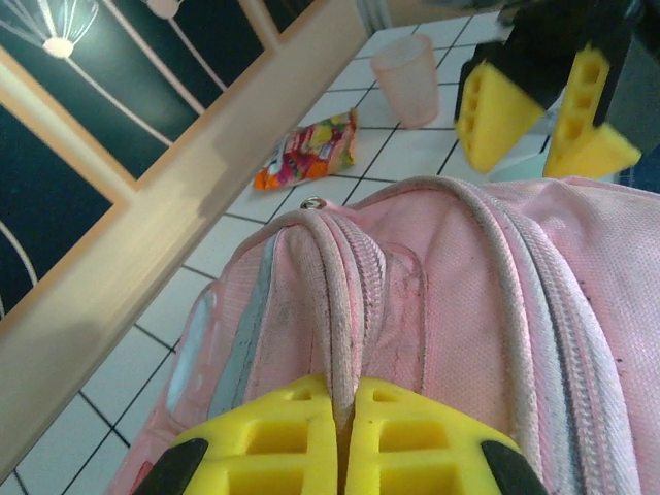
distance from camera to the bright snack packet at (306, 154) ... 55.9 cm
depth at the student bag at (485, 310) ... 9.0 cm
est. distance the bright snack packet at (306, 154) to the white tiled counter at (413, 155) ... 14.3 cm
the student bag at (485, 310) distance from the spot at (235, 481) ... 6.1 cm
